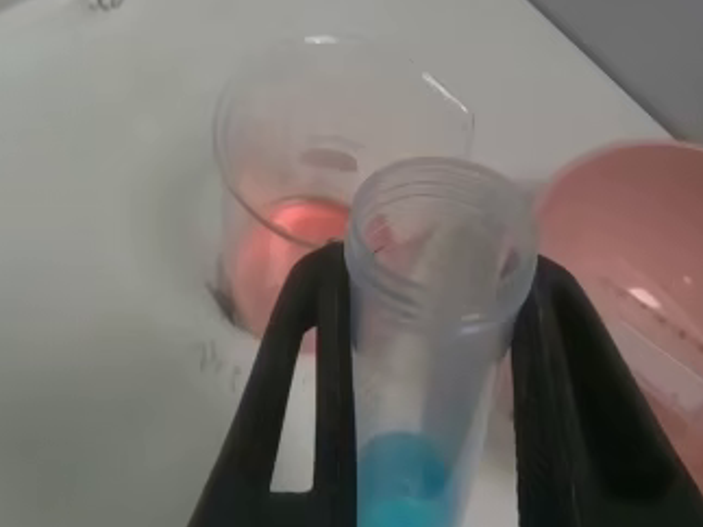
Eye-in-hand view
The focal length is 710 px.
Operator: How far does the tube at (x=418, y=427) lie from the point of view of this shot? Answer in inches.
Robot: 4.8
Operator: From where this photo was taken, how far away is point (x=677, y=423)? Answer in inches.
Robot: 11.4
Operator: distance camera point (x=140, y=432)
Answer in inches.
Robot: 10.7
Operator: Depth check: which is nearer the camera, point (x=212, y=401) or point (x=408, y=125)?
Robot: point (x=212, y=401)
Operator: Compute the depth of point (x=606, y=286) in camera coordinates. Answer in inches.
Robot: 12.2
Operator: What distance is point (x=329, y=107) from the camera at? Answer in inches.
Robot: 14.0
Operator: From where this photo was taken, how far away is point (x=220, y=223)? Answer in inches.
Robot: 12.5
